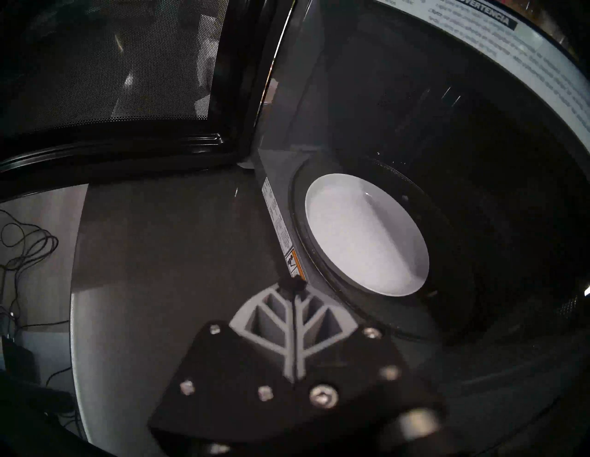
Question: Which is closest to the camera between the plate at <364, 233> and pixel <433, 93>?
Answer: plate at <364, 233>

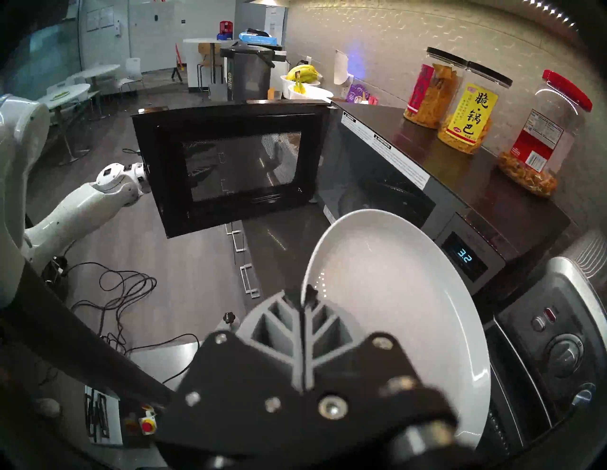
Question: Which is closest to the camera between pixel <329, 30> and pixel <87, 164>?
Answer: pixel <329, 30>

